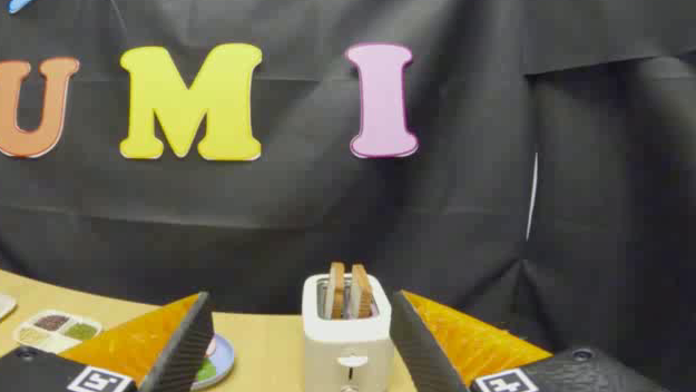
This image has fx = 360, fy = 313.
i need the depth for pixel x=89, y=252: 28.9 inches
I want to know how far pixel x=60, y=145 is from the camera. 26.9 inches
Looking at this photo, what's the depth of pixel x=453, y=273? 35.7 inches
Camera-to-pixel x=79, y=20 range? 25.4 inches
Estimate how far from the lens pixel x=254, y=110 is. 31.3 inches
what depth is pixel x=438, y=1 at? 32.3 inches
